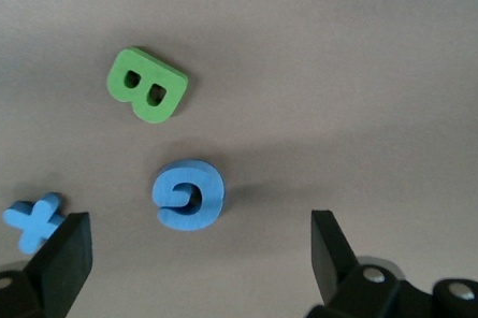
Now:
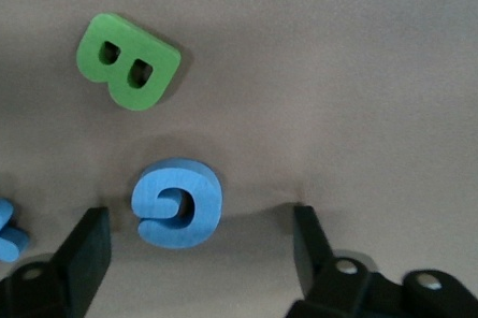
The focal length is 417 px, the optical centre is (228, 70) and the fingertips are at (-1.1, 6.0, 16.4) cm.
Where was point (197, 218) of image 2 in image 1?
[204, 206]
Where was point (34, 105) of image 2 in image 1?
[74, 119]
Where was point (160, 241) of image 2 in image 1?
[175, 224]
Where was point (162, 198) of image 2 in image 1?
[176, 191]
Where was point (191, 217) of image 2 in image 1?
[199, 205]
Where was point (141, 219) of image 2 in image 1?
[160, 208]
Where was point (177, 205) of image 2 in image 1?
[188, 196]
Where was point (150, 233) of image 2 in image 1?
[167, 219]
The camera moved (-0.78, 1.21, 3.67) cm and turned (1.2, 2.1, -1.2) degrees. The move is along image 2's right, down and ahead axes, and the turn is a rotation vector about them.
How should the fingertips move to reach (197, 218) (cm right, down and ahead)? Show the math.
Match in image 1: (204, 206)
Lens distortion: small
With the camera's turn undone = (204, 206) rotated by (-1.2, -2.1, 1.2) degrees = (185, 215)
Disparity in x = 185 - 197 = -12 px
Pixels from centre = 185 - 228 = -43 px
Depth = (focal length * move right - pixels from centre * move ahead) / disparity = (417 * (-0.78) - (-43) * 3.67) / (-12) = (-325.26 - (-157.81)) / (-12) = -167.45 / (-12) = 14.0 cm
Right of the camera = (x - centre x) * depth / focal length = (197 - 228) * 14.0 / 417 = -1.0 cm
Down from the camera = (y - centre y) * depth / focal length = (218 - 70) * 14.0 / 417 = 5.0 cm
From the fingertips = (right, down, depth) - fingertips = (-1.0, 5.0, 14.0) - (-1.1, 6.0, 16.4) = (0.1, -1.0, -2.4) cm
Is that point where the fingertips would close? maybe
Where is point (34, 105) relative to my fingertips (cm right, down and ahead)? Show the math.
Match in image 1: (74, 119)
Lens distortion: small
With the camera's turn undone = (74, 119) rotated by (-1.2, -2.1, 1.2) degrees = (55, 125)
Disparity in x = 55 - 34 = 21 px
Pixels from centre = 55 - 228 = -173 px
Depth = (focal length * move right - pixels from centre * move ahead) / disparity = (417 * (-0.78) - (-173) * 3.67) / 21 = (-325.26 - (-634.91)) / 21 = 309.65 / 21 = 14.7 cm
Right of the camera = (x - centre x) * depth / focal length = (34 - 228) * 14.7 / 417 = -6.8 cm
Down from the camera = (y - centre y) * depth / focal length = (105 - 70) * 14.7 / 417 = 1.2 cm
From the fingertips = (right, down, depth) - fingertips = (-6.8, 1.2, 14.7) - (-1.1, 6.0, 16.4) = (-5.7, -4.8, -1.7) cm
Is that point where the fingertips would close? no
